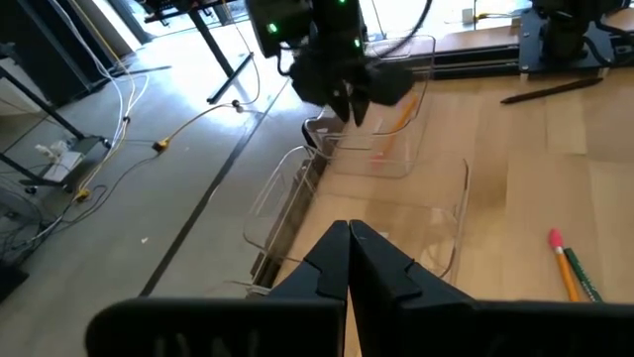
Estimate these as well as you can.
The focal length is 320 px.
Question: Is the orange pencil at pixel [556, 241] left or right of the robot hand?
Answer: right

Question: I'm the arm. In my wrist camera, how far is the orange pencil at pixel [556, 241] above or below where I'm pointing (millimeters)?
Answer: down 137

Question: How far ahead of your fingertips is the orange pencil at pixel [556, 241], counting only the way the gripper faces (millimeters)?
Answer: 230

